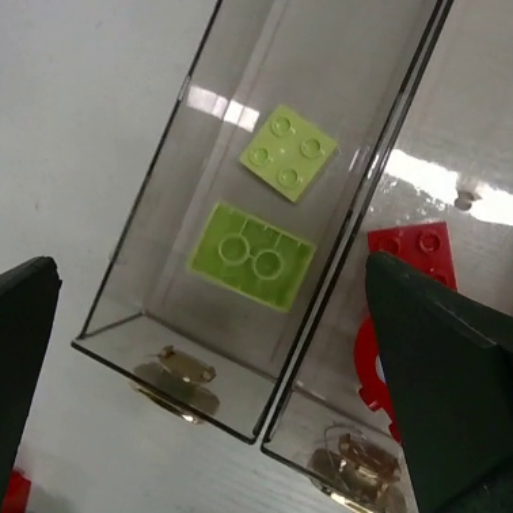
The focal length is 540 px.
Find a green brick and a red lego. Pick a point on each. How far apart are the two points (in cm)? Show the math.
Green brick: at (246, 254), depth ~ 23.5 cm
Red lego: at (421, 246), depth ~ 21.4 cm
Difference across the image ~ 7.0 cm
Depth difference = 23.5 - 21.4 = 2.1 cm
Distance = sqrt(difference across the image**2 + depth difference**2) = sqrt(7.0**2 + 2.1**2) = 7.3 cm
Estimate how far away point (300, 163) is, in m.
0.23
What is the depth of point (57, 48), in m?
0.29
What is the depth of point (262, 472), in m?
0.25
